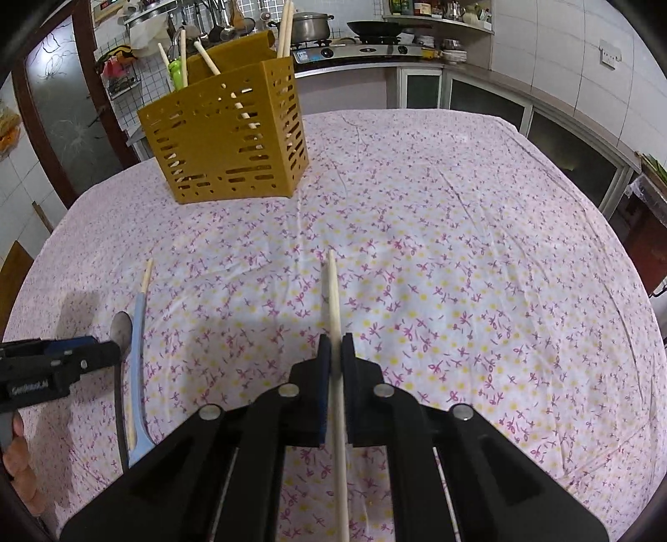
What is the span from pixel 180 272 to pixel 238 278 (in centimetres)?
6.2

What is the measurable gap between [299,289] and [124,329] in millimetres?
161

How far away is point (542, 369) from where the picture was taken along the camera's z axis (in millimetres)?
113

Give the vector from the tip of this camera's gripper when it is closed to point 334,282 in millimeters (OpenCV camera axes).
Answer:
(-1, -31, 37)

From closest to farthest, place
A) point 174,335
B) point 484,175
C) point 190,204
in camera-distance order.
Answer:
1. point 174,335
2. point 484,175
3. point 190,204

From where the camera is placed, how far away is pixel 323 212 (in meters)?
0.216

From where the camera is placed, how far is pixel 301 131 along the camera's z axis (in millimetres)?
246

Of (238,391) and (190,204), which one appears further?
(190,204)

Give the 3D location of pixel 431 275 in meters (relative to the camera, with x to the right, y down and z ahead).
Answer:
(0.066, 0.001, 0.165)

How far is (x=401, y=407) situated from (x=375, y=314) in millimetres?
90

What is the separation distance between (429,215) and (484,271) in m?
0.068

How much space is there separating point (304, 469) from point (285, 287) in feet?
0.379

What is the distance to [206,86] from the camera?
0.497 feet

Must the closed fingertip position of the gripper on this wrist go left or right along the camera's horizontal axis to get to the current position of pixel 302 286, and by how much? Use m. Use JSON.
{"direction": "left", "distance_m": 0.022}

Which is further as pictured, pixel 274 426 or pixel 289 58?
pixel 289 58

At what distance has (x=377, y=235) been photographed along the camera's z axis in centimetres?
19.2

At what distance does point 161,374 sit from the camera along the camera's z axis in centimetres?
13.9

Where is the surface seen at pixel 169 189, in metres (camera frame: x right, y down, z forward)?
(-0.235, -0.120, 0.296)

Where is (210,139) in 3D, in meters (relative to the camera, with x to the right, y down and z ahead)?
(-0.115, -0.125, 0.196)

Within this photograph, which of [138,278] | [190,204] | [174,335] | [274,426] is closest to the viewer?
[274,426]

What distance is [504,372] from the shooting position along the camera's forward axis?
0.388 feet

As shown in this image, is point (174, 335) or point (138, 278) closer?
point (174, 335)

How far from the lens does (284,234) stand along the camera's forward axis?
0.204m

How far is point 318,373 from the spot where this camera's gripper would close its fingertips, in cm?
4.5

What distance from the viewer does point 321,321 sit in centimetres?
15.4

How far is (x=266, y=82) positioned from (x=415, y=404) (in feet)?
0.719

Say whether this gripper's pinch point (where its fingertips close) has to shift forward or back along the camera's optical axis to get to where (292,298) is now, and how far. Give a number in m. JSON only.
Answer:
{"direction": "forward", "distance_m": 0.037}
